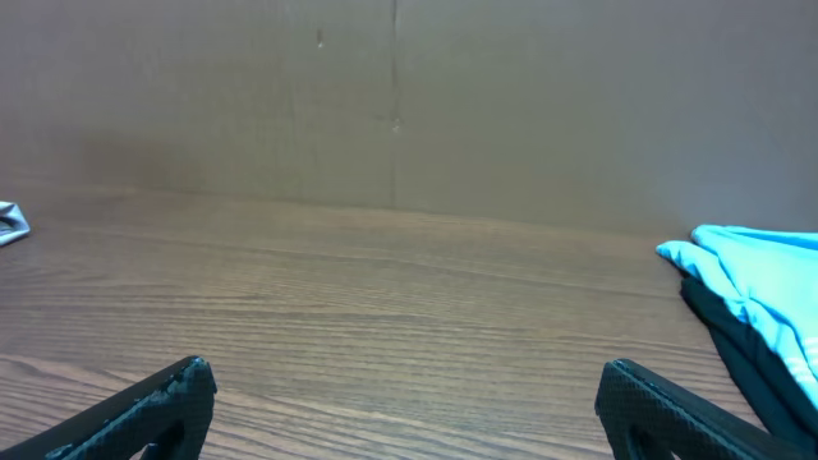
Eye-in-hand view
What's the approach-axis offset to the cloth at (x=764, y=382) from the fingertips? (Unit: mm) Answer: 185
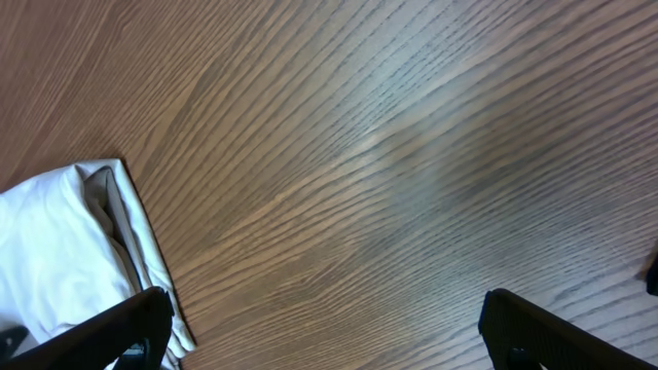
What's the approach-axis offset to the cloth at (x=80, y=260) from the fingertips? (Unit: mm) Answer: 199
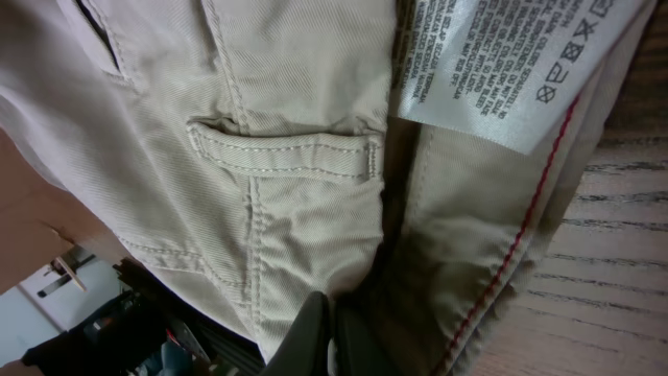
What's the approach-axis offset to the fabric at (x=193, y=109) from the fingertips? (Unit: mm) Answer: 53
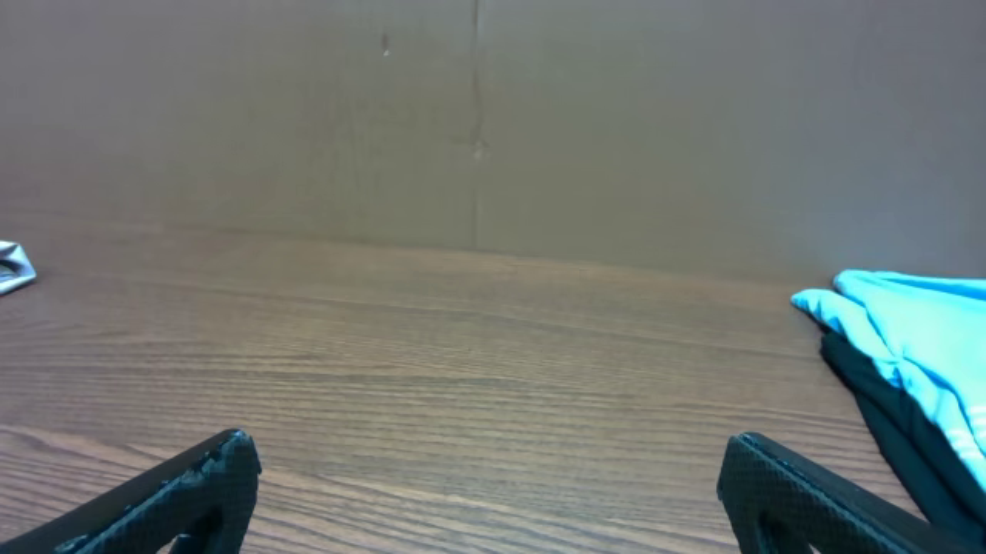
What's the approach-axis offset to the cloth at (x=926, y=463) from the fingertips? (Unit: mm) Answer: 182
